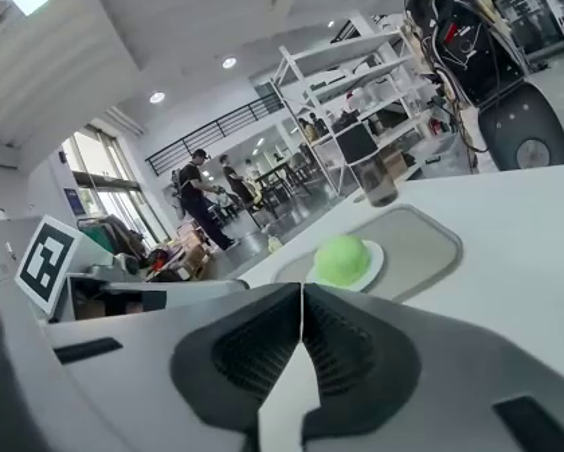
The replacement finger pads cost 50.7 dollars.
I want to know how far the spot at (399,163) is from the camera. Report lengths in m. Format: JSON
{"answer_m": 1.94}
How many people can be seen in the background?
Two people
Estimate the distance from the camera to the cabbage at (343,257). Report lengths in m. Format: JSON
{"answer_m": 0.32}
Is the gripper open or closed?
It looks closed, with the fingertips together
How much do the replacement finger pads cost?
50.7 dollars
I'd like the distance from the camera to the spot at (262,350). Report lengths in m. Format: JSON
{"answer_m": 0.09}
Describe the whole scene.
A gripper with dark finger pads points over a white table, where a round green item sits on a white plate on a grey tray. A dark-topped, see-through container stands nearby. Behind the table is a bright workshop-like room with tall windows, metal shelves, assorted equipment and people in dark clothes.
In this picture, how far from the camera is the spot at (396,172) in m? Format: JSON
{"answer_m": 1.99}
